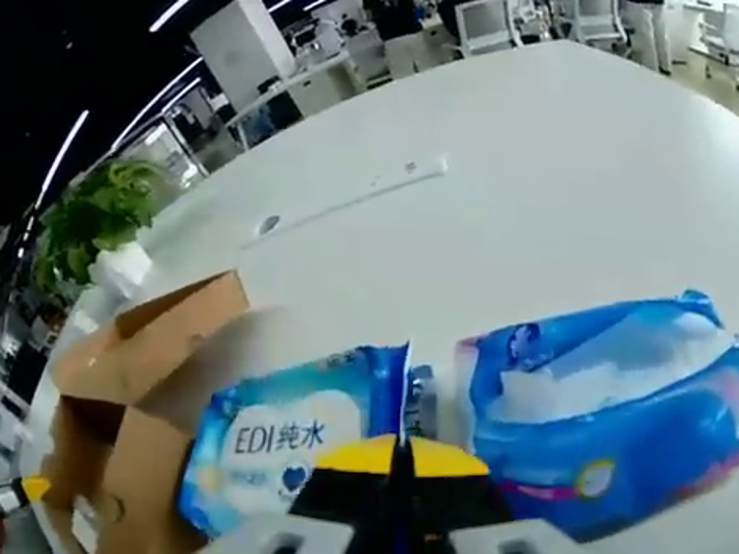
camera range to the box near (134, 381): 18.1 cm.
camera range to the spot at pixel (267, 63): 432.6 cm.
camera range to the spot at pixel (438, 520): 6.2 cm.
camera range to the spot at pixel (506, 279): 22.0 cm.
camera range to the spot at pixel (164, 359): 19.7 cm.
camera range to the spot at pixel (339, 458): 9.3 cm.
